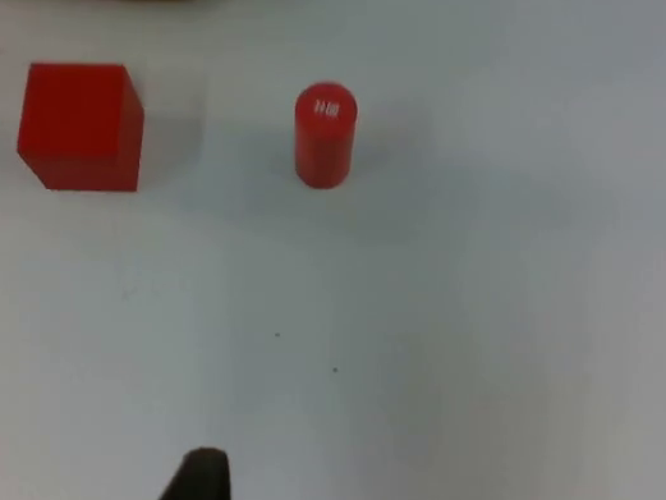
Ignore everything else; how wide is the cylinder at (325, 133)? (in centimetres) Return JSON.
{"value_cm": 2.7}
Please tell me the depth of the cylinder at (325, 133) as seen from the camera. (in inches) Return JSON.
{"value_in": 14.0}
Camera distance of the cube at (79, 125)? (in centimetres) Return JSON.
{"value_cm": 37.8}
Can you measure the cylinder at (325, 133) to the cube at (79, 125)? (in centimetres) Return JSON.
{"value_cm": 11.9}
